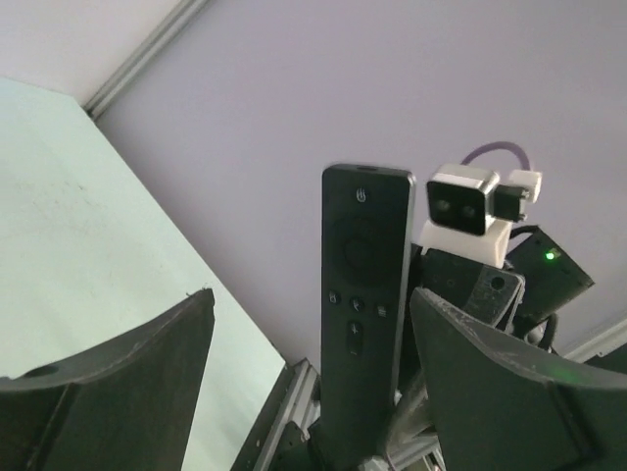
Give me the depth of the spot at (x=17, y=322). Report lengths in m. 0.393 metres
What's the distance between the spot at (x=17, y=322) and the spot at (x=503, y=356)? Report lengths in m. 0.474 metres
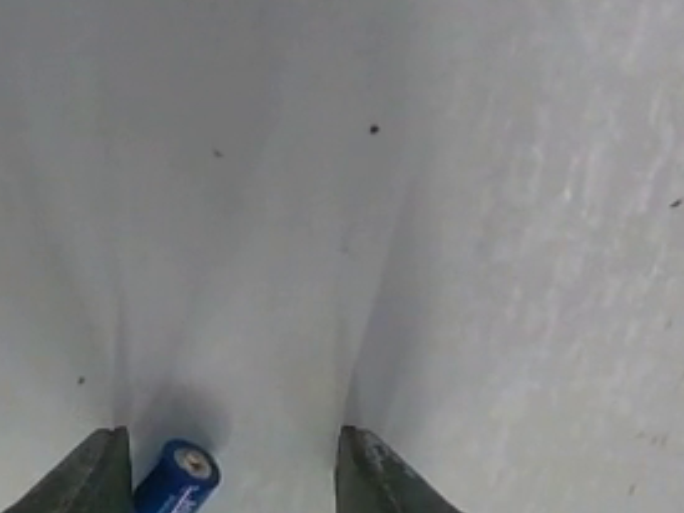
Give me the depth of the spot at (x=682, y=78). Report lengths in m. 0.131 metres
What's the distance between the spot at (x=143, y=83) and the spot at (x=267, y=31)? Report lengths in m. 0.018 metres
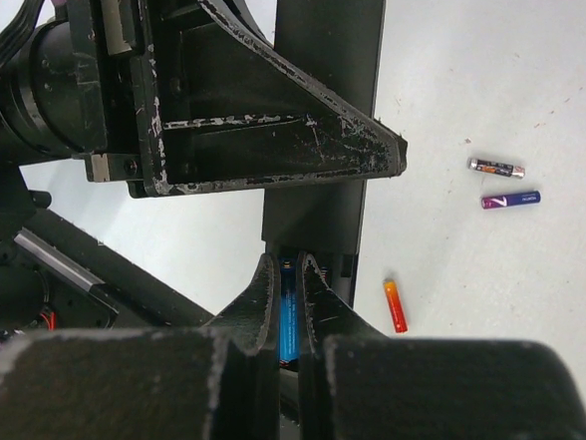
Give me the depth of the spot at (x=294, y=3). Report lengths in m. 0.142 metres
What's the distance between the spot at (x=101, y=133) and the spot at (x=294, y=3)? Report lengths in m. 0.083 metres
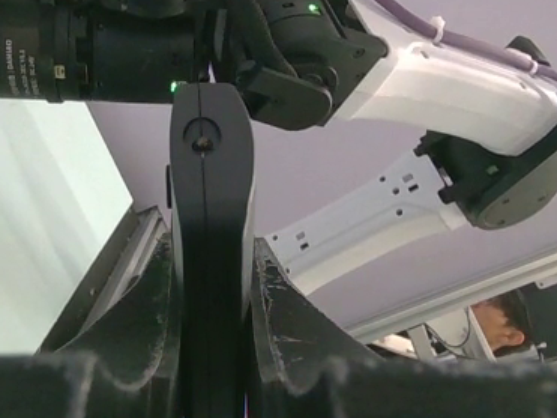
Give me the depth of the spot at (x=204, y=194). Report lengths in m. 0.088 metres
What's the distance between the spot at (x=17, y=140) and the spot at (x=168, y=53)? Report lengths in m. 0.316 metres
